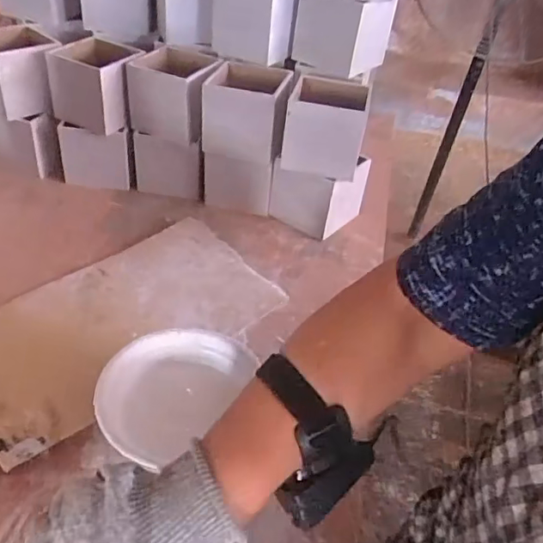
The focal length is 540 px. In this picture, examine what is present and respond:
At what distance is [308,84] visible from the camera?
32.62 inches

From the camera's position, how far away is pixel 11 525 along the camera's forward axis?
1.586 ft

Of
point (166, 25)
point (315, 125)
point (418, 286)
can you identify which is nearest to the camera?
point (418, 286)

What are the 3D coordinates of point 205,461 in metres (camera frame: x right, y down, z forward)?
(-0.039, 0.114, 0.322)

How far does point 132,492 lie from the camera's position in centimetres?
32.0

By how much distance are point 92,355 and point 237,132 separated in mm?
390

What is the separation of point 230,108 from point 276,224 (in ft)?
0.67

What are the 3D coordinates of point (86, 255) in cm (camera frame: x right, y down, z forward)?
(-28.1, -2.4, 79.9)

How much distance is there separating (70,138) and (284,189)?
366mm

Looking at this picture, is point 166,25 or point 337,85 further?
point 166,25

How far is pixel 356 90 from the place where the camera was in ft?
2.68

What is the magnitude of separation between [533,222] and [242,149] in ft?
1.95

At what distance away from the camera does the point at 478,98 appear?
7.514 feet

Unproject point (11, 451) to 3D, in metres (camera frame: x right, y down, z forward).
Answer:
(-0.254, 0.176, 0.517)

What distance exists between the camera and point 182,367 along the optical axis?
59.4cm

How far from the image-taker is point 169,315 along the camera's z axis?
2.295 ft

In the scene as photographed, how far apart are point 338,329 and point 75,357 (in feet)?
1.24

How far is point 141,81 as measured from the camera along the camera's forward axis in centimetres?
78.6

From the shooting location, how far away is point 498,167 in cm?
260.3

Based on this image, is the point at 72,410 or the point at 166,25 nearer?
the point at 72,410

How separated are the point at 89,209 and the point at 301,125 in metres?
0.38

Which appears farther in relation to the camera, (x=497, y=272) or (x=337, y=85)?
(x=337, y=85)

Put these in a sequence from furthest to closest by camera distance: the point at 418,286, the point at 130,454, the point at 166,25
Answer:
1. the point at 166,25
2. the point at 130,454
3. the point at 418,286
